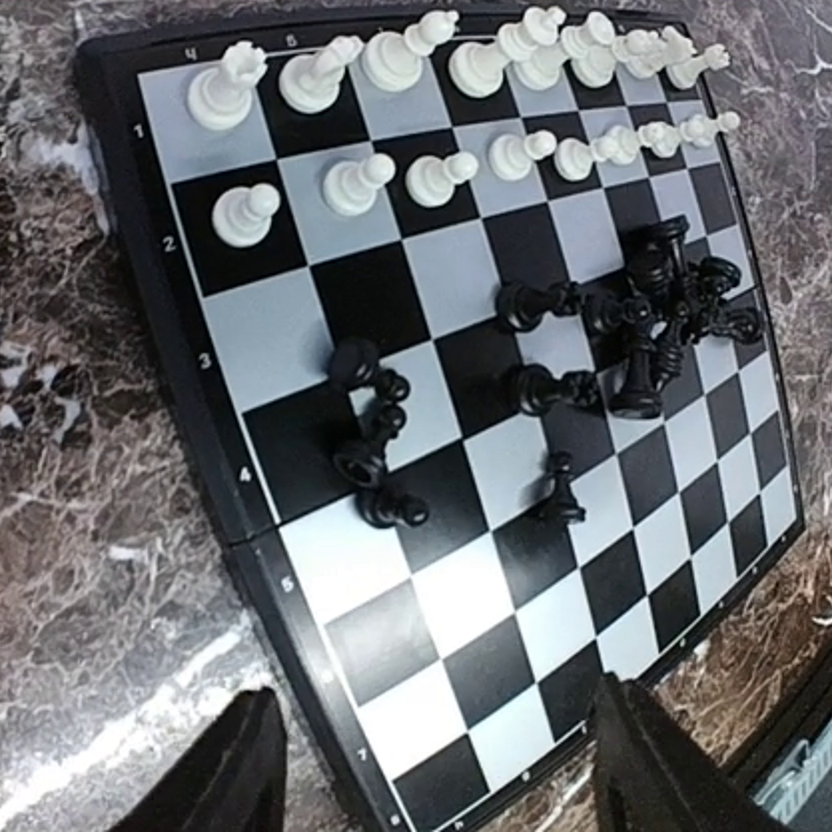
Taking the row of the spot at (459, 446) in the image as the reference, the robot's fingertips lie below it.
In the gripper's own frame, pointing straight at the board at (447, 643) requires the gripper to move down.
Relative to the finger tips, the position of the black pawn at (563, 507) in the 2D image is higher.
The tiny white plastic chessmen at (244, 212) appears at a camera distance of 16.4 cm.
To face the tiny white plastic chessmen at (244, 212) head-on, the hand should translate 4.8 cm left and 5.3 cm up.
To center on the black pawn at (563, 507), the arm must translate right.
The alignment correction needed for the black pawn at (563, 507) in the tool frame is 4.2 cm right and 4.6 cm down.
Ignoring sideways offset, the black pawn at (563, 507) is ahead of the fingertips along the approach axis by 11.5 cm.
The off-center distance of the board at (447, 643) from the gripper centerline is 0.5 cm right.
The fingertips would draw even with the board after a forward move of 8.7 cm.
